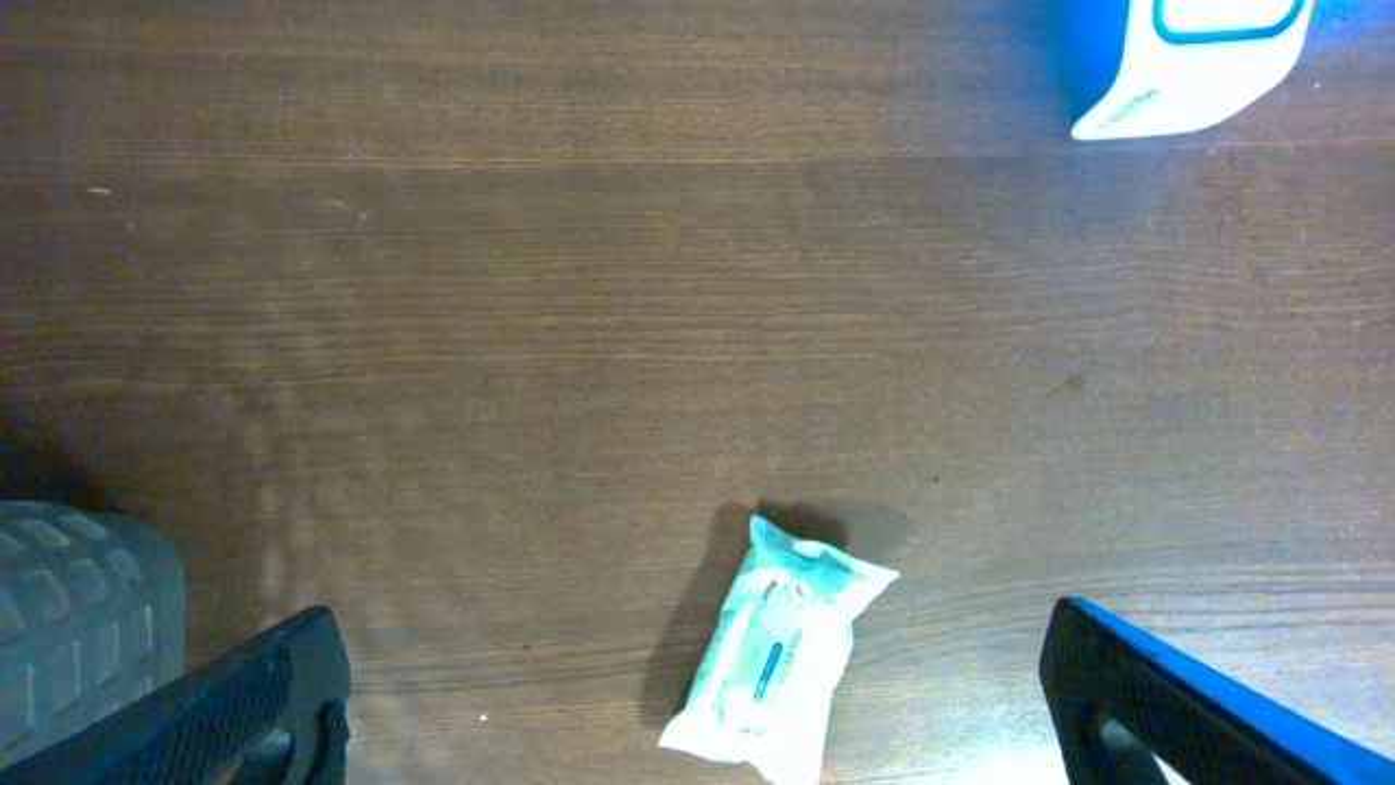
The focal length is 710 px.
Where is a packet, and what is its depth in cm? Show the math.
Location: (753, 718)
Edge pixels: (715, 633), (836, 682)
Span in the image = sqrt((836 - 715)^2 + (682 - 633)^2) = 131 px
Actual span ≈ 6.5 cm
Depth = focal length * actual span / span in the image = 710 * 6.5 / 131 = 35.2 cm
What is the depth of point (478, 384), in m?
0.363
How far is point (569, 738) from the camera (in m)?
0.370
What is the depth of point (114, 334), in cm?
34.8
